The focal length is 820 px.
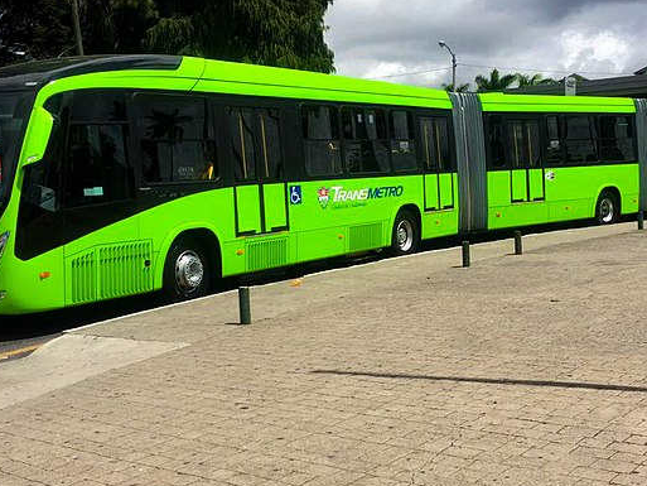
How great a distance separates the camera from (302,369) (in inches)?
295

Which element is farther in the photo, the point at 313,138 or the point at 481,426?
the point at 313,138

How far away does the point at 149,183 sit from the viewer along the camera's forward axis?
37.3 ft

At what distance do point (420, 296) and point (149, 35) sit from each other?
20422 millimetres

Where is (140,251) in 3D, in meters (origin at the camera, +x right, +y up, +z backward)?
(-2.46, -0.12, -11.19)

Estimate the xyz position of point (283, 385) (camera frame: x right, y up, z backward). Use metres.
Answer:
(-0.34, -1.20, -6.96)

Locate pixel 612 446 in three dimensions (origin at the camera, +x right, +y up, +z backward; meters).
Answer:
(1.73, -1.22, -4.89)

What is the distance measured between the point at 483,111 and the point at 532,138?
5.79ft

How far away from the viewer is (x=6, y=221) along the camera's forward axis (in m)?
9.79

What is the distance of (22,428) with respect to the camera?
20.7ft

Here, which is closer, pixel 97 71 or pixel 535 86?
pixel 97 71

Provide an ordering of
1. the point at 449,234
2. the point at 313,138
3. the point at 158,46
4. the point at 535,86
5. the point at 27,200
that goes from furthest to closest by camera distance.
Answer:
1. the point at 535,86
2. the point at 158,46
3. the point at 449,234
4. the point at 313,138
5. the point at 27,200

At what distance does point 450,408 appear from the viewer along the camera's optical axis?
19.3ft

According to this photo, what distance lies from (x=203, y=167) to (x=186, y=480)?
7.89 meters

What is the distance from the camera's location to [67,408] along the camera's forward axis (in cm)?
680

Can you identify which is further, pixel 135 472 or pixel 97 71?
pixel 97 71

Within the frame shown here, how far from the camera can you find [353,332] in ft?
29.6

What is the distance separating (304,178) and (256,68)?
6.66ft

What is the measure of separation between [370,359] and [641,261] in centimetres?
728

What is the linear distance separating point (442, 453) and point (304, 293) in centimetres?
735

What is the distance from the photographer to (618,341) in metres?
7.70

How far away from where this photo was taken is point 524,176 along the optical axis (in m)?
19.9

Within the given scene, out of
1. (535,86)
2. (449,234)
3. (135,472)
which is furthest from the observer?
(535,86)
